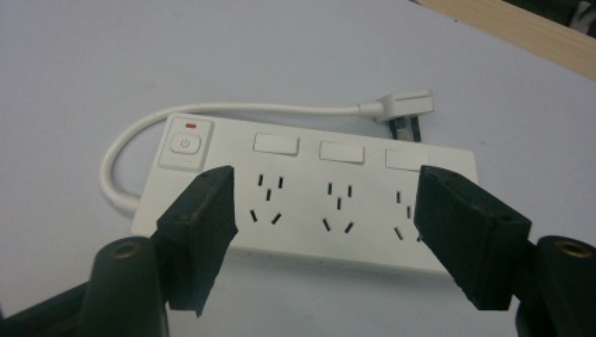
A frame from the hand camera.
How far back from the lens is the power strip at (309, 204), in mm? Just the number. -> 186
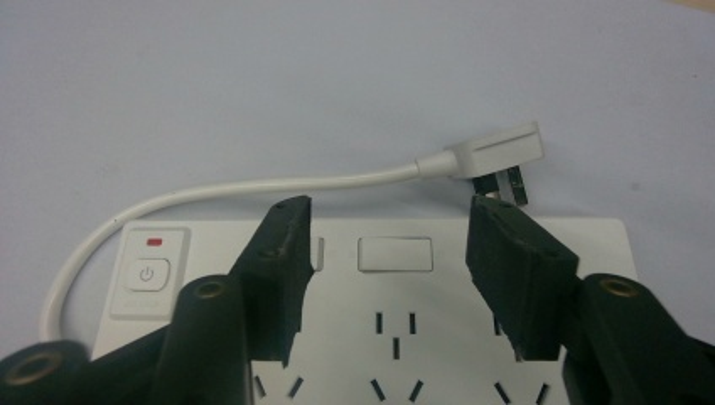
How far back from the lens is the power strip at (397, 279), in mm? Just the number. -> 142
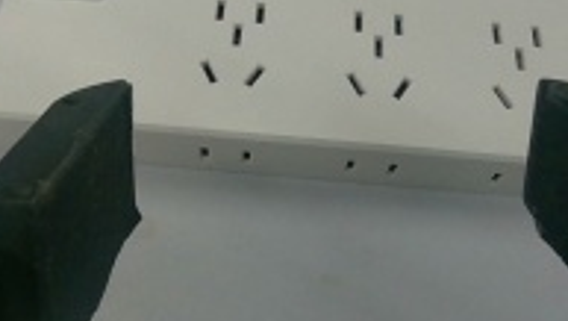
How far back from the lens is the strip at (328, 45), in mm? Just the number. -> 193
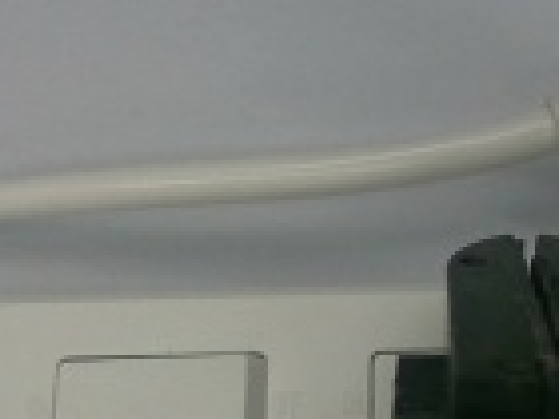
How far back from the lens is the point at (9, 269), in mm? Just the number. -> 160
